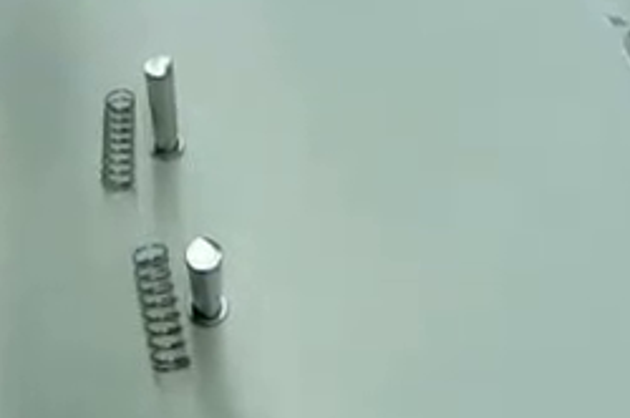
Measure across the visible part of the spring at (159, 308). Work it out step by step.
Actual size ~ 5.5 cm
Edges: (147, 244), (171, 368)
Apparent size = sqrt((171 - 147)**2 + (368 - 244)**2) = 126 px
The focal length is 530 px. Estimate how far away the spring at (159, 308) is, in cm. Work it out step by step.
Distance from the camera = focal length * actual size / apparent size = 530 * 5.5 / 126 = 23.1 cm
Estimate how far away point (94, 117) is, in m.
0.259
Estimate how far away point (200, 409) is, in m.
0.205
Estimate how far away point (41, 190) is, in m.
0.239
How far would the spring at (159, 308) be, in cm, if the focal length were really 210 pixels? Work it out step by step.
Distance from the camera = focal length * actual size / apparent size = 210 * 5.5 / 126 = 9.2 cm
